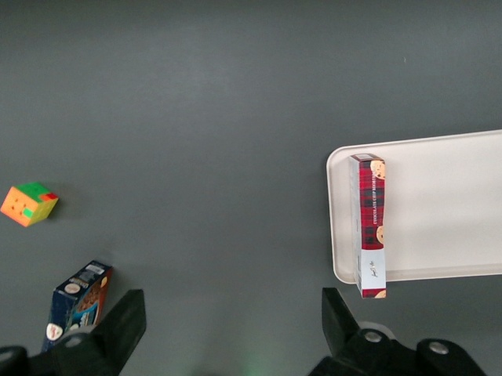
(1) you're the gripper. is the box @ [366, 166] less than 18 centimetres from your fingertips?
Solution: No
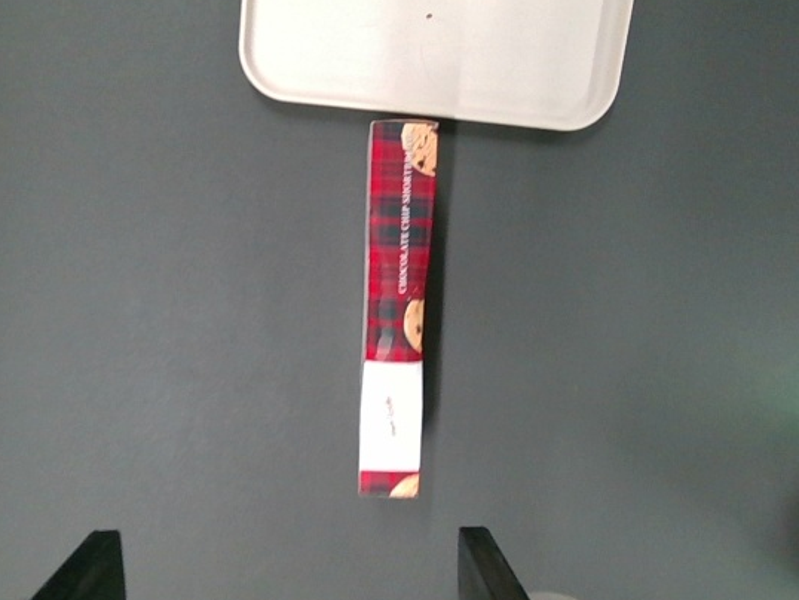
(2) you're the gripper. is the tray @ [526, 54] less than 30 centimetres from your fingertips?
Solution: No
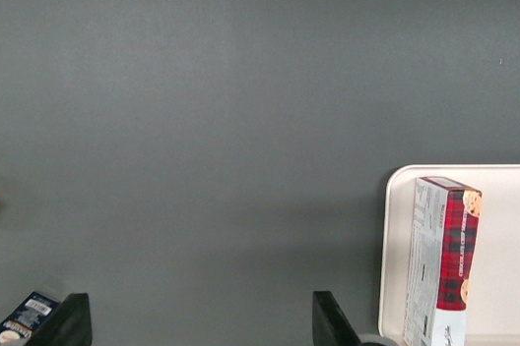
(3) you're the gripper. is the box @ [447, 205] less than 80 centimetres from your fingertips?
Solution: Yes
